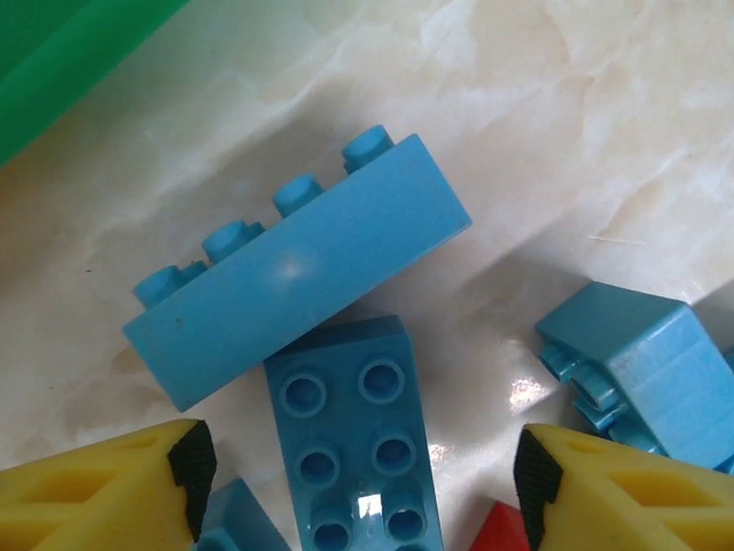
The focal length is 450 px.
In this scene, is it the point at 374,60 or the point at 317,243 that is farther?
the point at 374,60

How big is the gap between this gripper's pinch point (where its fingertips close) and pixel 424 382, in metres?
0.029

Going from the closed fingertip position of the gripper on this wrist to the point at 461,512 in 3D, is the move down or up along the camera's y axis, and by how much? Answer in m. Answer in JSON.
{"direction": "down", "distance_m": 0.029}

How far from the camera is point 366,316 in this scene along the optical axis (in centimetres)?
11.4

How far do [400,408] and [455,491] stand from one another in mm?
42

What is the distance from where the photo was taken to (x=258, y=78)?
0.106m

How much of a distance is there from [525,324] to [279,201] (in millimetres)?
71

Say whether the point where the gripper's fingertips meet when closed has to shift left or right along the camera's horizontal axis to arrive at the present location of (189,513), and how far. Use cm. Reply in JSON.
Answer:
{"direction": "left", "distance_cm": 3.3}

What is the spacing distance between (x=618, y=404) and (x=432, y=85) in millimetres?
81

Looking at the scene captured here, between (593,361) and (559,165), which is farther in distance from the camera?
(559,165)

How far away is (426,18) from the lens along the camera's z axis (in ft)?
0.346

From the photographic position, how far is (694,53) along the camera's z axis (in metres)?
0.108

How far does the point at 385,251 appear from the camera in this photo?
80 mm

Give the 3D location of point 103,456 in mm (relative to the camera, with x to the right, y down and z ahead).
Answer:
(-42, 29, 73)

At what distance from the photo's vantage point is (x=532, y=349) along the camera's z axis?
116mm

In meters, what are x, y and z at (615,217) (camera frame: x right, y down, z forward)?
(0.064, -0.016, 0.113)

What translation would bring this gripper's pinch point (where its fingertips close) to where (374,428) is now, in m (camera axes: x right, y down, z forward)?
(0.002, -0.002, 0.002)

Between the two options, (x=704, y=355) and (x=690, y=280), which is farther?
(x=690, y=280)

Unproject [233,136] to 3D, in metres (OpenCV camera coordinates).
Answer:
(-0.030, -0.034, 0.107)

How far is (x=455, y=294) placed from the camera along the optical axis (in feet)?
0.373

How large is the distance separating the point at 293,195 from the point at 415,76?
0.049 meters

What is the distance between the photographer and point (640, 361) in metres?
0.084

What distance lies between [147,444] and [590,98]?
0.403 feet

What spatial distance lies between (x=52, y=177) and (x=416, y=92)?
3.53 inches

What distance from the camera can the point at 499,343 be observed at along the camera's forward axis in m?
0.116
